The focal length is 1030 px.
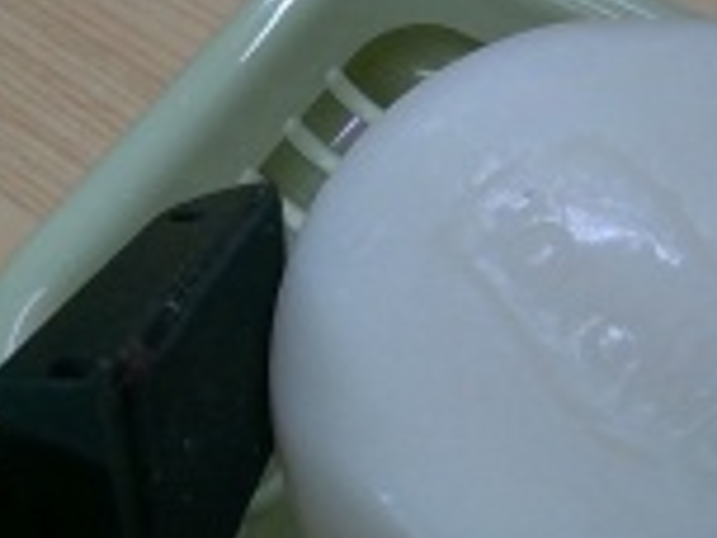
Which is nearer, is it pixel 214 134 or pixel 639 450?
pixel 639 450

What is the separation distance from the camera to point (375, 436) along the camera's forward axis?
73 mm

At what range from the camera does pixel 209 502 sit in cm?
7.8

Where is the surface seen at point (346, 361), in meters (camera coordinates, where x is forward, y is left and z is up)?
(0.076, 0.001, -0.007)

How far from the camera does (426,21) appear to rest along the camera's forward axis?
5.33 inches

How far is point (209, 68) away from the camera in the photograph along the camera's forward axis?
0.416 ft

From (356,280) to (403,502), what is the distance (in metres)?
0.017

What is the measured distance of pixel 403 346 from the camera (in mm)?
74

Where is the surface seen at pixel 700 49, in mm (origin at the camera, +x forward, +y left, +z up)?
(77, -27, 17)

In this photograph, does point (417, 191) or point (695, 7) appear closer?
point (417, 191)

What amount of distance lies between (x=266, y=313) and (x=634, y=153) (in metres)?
0.033

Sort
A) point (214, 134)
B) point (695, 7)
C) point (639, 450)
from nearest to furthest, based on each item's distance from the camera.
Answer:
1. point (639, 450)
2. point (214, 134)
3. point (695, 7)

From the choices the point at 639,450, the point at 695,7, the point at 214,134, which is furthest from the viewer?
the point at 695,7

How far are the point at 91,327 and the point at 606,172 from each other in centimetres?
3.7

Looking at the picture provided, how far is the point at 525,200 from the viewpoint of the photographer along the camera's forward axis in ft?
0.242

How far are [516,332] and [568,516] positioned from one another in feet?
0.042

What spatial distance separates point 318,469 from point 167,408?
0.011 metres

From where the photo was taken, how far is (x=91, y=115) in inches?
6.72

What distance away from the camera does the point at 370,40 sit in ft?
0.448

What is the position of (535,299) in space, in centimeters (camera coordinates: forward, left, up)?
(7.1, -1.3, -0.2)

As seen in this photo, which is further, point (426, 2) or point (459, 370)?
point (426, 2)

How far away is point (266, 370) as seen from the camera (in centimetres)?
8.7
